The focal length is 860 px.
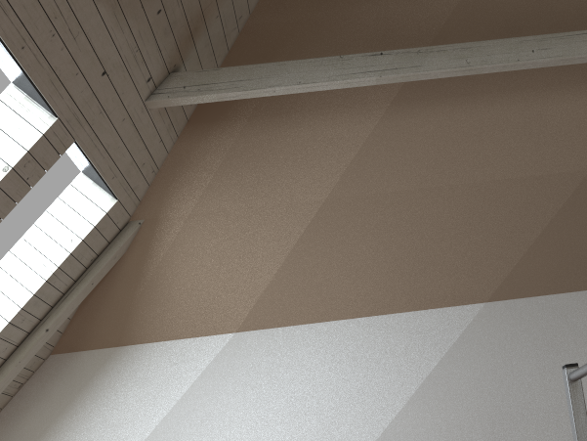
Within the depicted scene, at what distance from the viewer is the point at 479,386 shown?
3285mm

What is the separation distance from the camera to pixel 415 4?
3053 millimetres

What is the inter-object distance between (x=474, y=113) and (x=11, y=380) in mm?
1928

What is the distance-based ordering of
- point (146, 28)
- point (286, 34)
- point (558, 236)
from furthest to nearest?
point (558, 236) > point (286, 34) > point (146, 28)

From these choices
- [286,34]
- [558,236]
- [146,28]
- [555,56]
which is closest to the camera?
[146,28]

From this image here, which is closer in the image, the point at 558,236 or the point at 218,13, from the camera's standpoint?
the point at 218,13

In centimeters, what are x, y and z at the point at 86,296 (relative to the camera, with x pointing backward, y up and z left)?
(-334, -29, 78)

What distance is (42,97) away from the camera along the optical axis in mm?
2371

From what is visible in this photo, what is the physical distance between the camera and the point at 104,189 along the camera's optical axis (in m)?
3.06

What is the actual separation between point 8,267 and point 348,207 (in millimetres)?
1209

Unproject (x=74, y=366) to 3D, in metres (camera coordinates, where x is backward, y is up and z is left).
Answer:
(-3.40, -0.57, 0.85)

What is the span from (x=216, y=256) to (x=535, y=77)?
1333 millimetres

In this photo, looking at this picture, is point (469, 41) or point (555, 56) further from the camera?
point (469, 41)

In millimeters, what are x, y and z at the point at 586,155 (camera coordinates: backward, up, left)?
(-3222, 244, -1095)

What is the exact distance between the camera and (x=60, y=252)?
119 inches

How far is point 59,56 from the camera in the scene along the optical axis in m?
2.32

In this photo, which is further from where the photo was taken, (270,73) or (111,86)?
(270,73)

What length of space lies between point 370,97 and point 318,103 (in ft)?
0.60

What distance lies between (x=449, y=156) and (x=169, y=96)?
1.04 meters

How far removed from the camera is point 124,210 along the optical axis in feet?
10.4

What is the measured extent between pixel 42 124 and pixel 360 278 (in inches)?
53.6

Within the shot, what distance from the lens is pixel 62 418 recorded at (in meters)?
3.33

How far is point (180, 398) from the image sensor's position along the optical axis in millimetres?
3335
